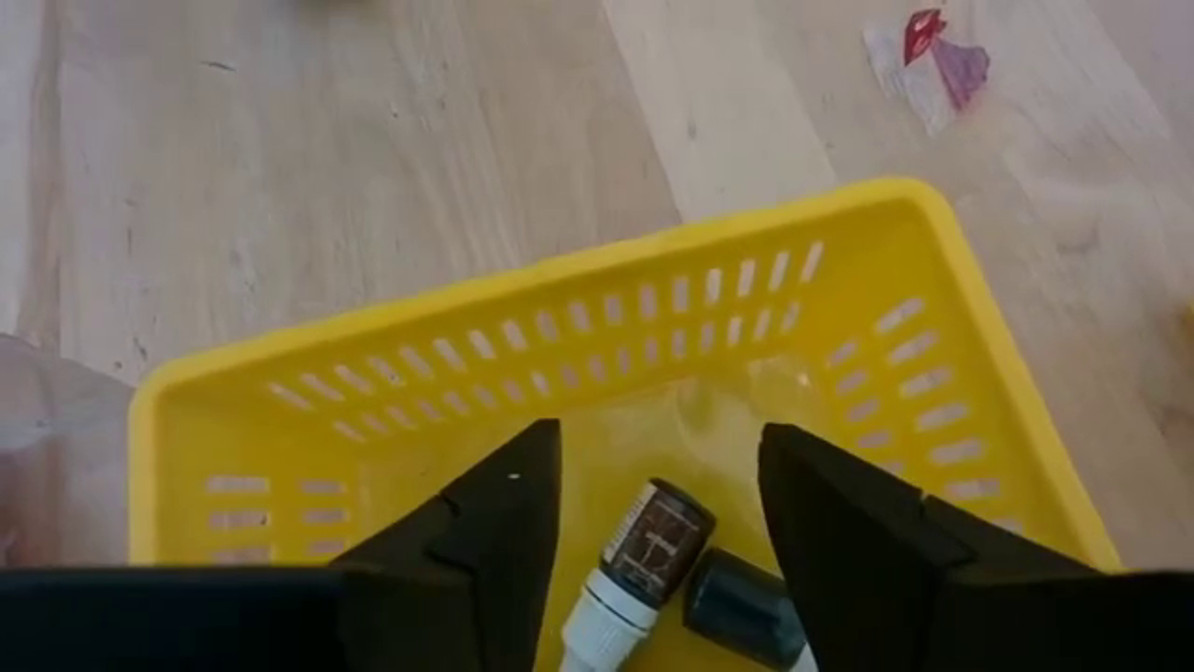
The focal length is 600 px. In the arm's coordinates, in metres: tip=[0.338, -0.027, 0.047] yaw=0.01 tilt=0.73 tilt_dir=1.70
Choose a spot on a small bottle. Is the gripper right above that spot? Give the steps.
Small bottle: at (635, 549)
Going straight down, the gripper lands at: (663, 478)
Error right in the image ≈ -0.007 m
Error up in the image ≈ -0.018 m
Image right, in the arm's axes = (cos(yaw), sin(yaw)) = (cos(0.01), sin(0.01)) = (1.000, 0.010)
Image up, in the arm's axes = (-sin(yaw), cos(yaw)) = (-0.010, 1.000)
Move = error right × image right + error up × image up = -0.007 × (1.000, 0.010) + (-0.018) × (-0.010, 1.000) = (-0.007, -0.018) m
New position = tip + move = (0.338, -0.027) + (-0.007, -0.018) = (0.331, -0.045) m
Length of the move = √((-0.007)² + (-0.018)²) = 0.019 m
Lined up (within 0.02 m)? 0.019 < 0.02, so yes
